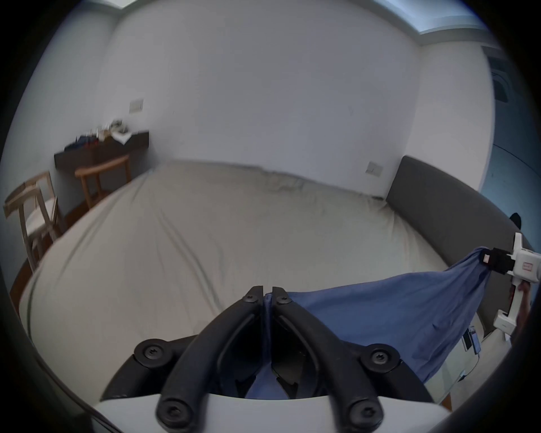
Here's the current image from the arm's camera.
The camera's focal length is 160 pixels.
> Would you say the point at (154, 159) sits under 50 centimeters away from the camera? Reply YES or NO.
NO
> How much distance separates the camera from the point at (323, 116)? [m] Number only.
1.009
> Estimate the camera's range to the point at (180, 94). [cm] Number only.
87.3
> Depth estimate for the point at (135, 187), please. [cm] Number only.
64.6
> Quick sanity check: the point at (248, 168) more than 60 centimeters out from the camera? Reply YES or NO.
YES
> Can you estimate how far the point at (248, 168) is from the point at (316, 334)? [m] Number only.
1.229
